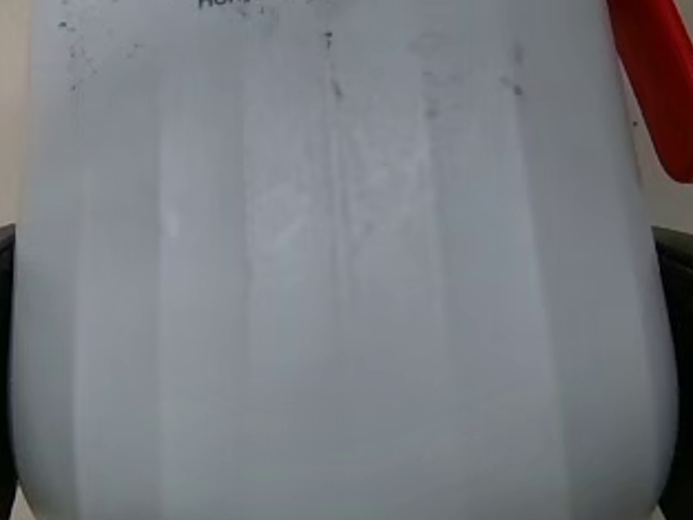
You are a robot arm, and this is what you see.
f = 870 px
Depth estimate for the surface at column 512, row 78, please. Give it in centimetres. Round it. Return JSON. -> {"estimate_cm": 8}
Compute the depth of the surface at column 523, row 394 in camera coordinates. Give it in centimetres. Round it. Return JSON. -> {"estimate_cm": 7}
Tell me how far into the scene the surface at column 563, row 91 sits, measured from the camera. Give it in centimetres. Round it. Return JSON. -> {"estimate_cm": 8}
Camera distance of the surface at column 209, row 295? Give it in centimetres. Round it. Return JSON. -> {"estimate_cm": 7}
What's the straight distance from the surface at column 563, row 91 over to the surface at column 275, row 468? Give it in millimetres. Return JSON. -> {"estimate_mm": 42}
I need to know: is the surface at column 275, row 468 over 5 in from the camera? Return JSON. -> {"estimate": false}
